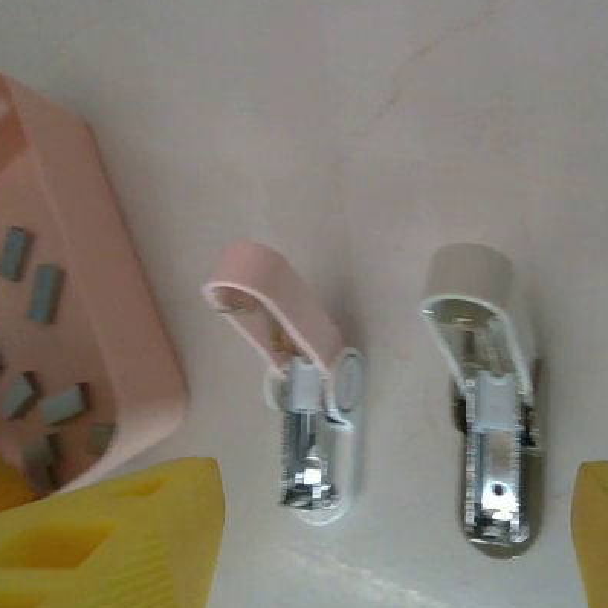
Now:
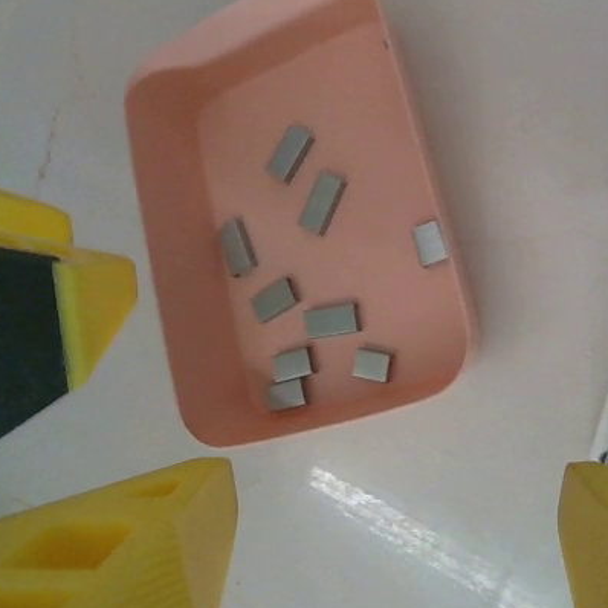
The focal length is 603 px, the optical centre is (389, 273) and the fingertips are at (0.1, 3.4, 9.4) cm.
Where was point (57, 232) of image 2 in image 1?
out of view
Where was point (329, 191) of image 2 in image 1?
[47, 283]
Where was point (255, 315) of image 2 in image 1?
[6, 413]
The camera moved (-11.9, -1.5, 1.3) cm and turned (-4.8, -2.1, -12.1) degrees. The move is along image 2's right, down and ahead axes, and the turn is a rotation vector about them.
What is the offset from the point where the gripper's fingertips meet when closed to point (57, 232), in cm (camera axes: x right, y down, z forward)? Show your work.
In image 1: out of view, so can't triangulate
Estimated depth ~ 21.9 cm
Right of the camera = (x - centre x) * depth / focal length = (57 - 389) * 21.9 / 603 = -12.1 cm
Down from the camera = (y - centre y) * depth / focal length = (232 - 273) * 21.9 / 603 = -1.5 cm
Offset = (right, down, depth) - fingertips = (-12.1, -1.5, 21.9) - (0.1, 3.4, 9.4) = (-12.2, -4.9, 12.5) cm
Is that point where the fingertips would close? no
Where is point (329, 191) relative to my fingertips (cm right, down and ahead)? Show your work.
In image 1: (47, 283)
Lens distortion: small
With the camera's turn undone = (47, 283) rotated by (4.8, 2.1, 12.1) degrees = (84, 164)
Disparity in x = 84 - 329 = -245 px
Pixels from centre = 84 - 389 = -305 px
Depth = (focal length * move right - pixels from centre * move ahead) / disparity = (603 * (-11.9) - (-305) * 1.3) / (-245) = (-7175.7 - (-396.5)) / (-245) = -6779.2 / (-245) = 27.7 cm
Right of the camera = (x - centre x) * depth / focal length = (329 - 389) * 27.7 / 603 = -2.8 cm
Down from the camera = (y - centre y) * depth / focal length = (191 - 273) * 27.7 / 603 = -3.8 cm
Offset = (right, down, depth) - fingertips = (-2.8, -3.8, 27.7) - (0.1, 3.4, 9.4) = (-2.9, -7.2, 18.3) cm
Is that point where the fingertips would close? no
